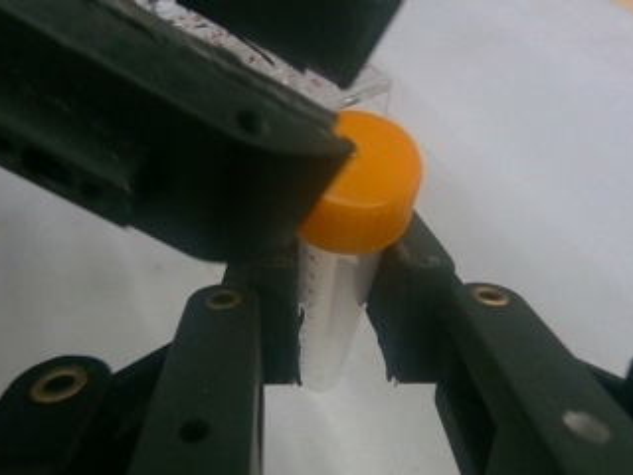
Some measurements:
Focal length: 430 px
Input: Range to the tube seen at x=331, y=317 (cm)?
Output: 9.7 cm
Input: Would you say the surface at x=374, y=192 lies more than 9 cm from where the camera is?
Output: no
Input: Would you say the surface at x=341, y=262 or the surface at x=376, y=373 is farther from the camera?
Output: the surface at x=376, y=373
